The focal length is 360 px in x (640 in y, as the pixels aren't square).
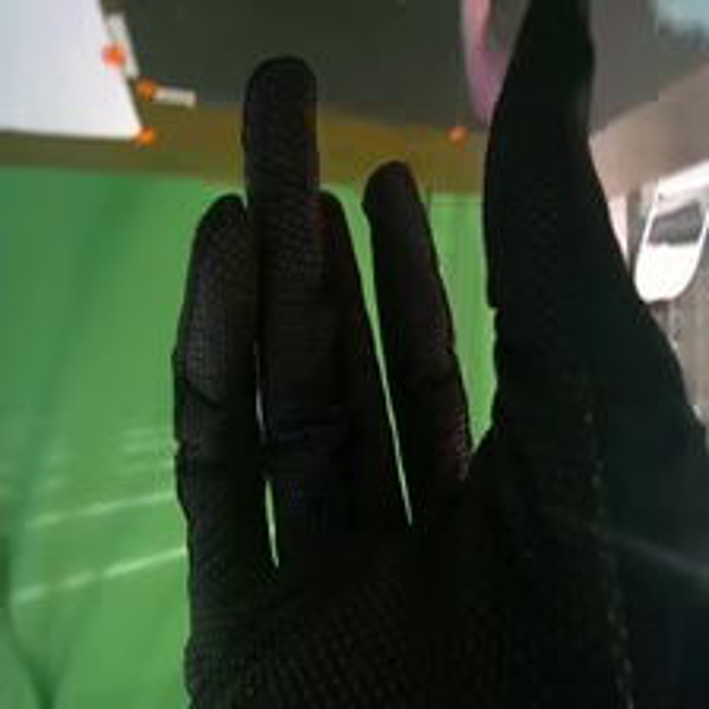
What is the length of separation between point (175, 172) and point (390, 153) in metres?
0.221

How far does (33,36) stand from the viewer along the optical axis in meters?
0.206

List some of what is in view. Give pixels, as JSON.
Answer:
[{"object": "pink strip", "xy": [482, 55]}]

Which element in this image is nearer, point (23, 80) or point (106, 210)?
point (23, 80)

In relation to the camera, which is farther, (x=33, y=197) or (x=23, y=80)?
(x=33, y=197)

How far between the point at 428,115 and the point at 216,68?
178mm

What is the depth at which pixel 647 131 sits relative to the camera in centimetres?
37.2

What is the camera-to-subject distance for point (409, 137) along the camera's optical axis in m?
0.351

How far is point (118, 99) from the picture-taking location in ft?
0.854

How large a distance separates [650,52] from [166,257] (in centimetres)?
45.3

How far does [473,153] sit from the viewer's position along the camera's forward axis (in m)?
0.399

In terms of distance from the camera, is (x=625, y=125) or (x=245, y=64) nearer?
(x=245, y=64)

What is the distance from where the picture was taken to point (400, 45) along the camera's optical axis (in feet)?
0.804

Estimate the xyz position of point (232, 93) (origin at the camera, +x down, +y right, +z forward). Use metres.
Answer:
(-0.109, -0.094, 0.267)

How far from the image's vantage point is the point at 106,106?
0.863 ft

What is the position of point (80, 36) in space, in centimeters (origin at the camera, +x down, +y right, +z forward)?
(-10.4, -16.3, 20.8)

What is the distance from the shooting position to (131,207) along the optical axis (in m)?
0.362

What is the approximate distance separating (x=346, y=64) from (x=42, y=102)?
8.59 inches
